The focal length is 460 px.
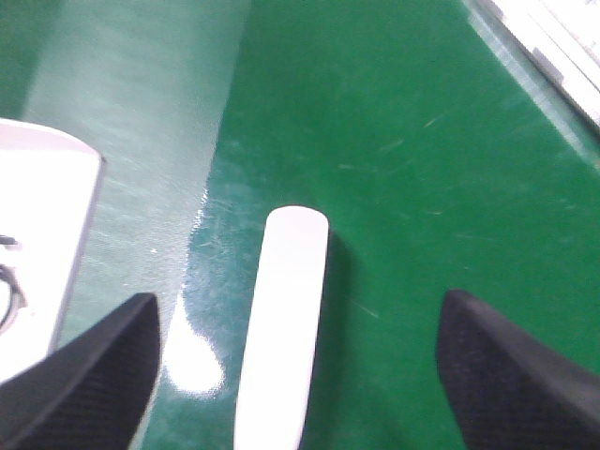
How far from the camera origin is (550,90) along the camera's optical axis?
0.37 metres

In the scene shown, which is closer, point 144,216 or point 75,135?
point 144,216

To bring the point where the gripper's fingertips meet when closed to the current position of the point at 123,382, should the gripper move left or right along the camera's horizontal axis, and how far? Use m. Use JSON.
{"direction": "left", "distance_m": 0.031}

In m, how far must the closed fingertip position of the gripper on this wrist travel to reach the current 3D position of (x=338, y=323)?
0.20

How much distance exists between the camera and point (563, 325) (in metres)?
0.31

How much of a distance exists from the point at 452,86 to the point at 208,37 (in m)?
0.20

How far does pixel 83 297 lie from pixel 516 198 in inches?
12.30

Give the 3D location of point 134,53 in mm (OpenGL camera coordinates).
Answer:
(-137, 130, -389)

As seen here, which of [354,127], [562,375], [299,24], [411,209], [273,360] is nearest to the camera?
[562,375]

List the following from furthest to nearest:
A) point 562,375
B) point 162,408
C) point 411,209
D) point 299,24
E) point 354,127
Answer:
point 299,24, point 354,127, point 411,209, point 162,408, point 562,375

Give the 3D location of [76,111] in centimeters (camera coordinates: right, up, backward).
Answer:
(-17.7, 7.9, -37.2)

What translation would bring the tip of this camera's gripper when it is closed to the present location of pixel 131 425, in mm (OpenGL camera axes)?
(-31, -9, 35)

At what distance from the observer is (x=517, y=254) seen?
32.4 cm

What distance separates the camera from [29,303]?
12.56 inches

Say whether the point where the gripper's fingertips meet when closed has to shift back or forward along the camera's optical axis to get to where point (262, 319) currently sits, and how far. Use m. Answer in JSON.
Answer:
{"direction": "forward", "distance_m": 0.142}

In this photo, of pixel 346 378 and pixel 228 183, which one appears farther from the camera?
pixel 228 183

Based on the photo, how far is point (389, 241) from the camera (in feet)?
1.08

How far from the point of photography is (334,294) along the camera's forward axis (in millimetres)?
319

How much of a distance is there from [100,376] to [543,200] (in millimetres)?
332

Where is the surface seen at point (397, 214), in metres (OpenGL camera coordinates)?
(0.071, -0.003, -0.337)

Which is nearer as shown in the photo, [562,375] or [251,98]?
[562,375]

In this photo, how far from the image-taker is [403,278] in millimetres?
321

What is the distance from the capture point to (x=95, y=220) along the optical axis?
341 mm

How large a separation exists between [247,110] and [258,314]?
0.17 m

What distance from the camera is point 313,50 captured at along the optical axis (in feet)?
1.27

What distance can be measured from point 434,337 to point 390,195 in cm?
10.3
